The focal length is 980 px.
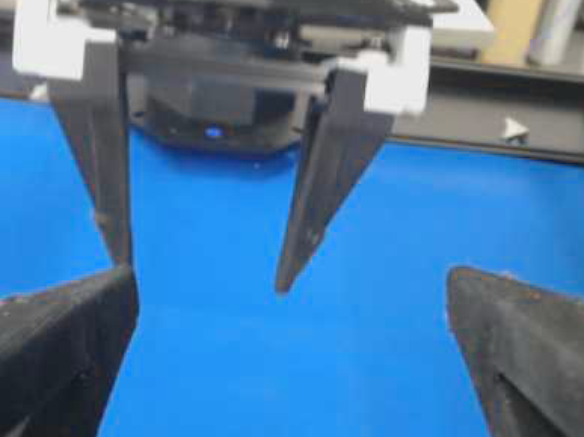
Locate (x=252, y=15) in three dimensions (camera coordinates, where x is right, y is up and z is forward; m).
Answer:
(-0.011, 0.060, 0.290)

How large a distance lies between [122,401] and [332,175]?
284 mm

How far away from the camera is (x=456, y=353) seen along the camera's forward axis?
24.43 inches

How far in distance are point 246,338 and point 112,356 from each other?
45.8 centimetres

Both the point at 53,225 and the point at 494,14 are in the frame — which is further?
the point at 494,14

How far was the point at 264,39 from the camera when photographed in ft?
0.971

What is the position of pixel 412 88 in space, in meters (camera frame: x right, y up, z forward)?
(0.036, 0.039, 0.294)

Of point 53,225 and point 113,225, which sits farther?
point 53,225

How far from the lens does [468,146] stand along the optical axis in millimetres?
838

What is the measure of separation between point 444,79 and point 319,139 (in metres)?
0.676

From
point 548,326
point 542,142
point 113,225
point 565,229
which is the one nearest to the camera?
point 548,326

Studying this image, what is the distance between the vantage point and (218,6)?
0.942 ft

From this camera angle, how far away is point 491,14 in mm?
2662

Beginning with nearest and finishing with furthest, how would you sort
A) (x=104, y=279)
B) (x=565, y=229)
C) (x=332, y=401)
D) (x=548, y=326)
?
(x=548, y=326)
(x=104, y=279)
(x=332, y=401)
(x=565, y=229)

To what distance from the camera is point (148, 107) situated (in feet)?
2.603

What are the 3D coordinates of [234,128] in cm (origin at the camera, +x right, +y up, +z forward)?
(-4.5, 7.1, 78.4)

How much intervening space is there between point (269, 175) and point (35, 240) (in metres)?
0.197

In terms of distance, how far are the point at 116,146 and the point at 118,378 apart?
0.292 meters

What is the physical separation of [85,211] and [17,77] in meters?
0.207

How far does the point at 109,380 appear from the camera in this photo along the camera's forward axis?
0.147m

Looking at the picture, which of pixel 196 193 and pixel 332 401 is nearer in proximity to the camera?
pixel 332 401

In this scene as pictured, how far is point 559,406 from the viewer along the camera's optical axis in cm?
11.4

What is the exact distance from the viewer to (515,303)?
0.435 ft
